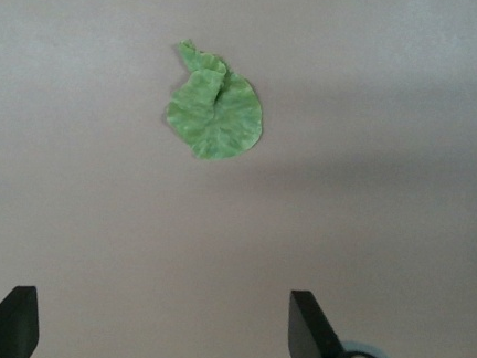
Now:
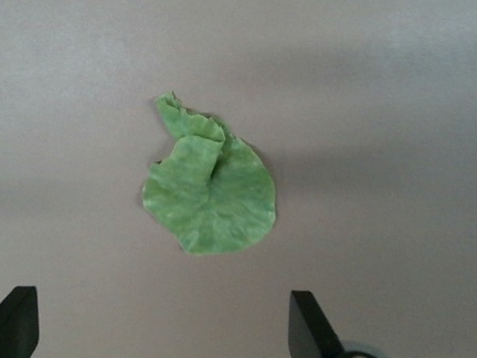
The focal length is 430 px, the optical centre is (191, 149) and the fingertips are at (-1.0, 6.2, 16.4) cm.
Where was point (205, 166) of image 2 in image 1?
[212, 91]
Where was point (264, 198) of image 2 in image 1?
[253, 117]
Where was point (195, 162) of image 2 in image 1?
[205, 88]
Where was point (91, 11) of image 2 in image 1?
out of view
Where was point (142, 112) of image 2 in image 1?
[167, 53]
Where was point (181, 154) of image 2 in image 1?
[195, 81]
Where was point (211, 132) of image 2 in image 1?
[216, 66]
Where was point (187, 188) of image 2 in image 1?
[198, 108]
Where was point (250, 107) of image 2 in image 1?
[245, 51]
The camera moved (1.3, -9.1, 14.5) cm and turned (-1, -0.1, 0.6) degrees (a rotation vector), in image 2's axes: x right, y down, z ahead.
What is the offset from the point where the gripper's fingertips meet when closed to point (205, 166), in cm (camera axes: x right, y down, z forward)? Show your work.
In image 1: (212, 91)
Lens distortion: small
Without the rotation = (212, 91) rotated by (1, 0.1, -0.6) degrees = (212, 83)
Disparity in y = 83 - 166 = -83 px
Pixels from centre = 83 - 149 = -66 px
Depth = (focal length * move down - pixels from centre * move ahead) / disparity = (430 * (-9.1) - (-66) * 14.5) / (-83) = (-3913 - (-957)) / (-83) = -2956 / (-83) = 35.6 cm
Right of the camera = (x - centre x) * depth / focal length = (205 - 191) * 35.6 / 430 = 1.2 cm
Down from the camera = (y - centre y) * depth / focal length = (166 - 149) * 35.6 / 430 = 1.4 cm
Offset = (right, down, depth) - fingertips = (1.2, 1.4, 35.6) - (-1.0, 6.2, 16.4) = (2.2, -4.8, 19.2) cm
Between the fingers? no
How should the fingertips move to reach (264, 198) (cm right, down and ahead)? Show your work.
In image 1: (253, 117)
Lens distortion: small
Without the rotation = (253, 117) rotated by (1, 0.1, -0.6) degrees = (253, 109)
Disparity in y = 109 - 198 = -89 px
Pixels from centre = 109 - 149 = -40 px
Depth = (focal length * move down - pixels from centre * move ahead) / disparity = (430 * (-9.1) - (-40) * 14.5) / (-89) = (-3913 - (-580)) / (-89) = -3333 / (-89) = 37.4 cm
Right of the camera = (x - centre x) * depth / focal length = (264 - 191) * 37.4 / 430 = 6.3 cm
Down from the camera = (y - centre y) * depth / focal length = (198 - 149) * 37.4 / 430 = 4.3 cm
Offset = (right, down, depth) - fingertips = (6.3, 4.3, 37.4) - (-1.0, 6.2, 16.4) = (7.3, -1.9, 21.0) cm
Between the fingers? no
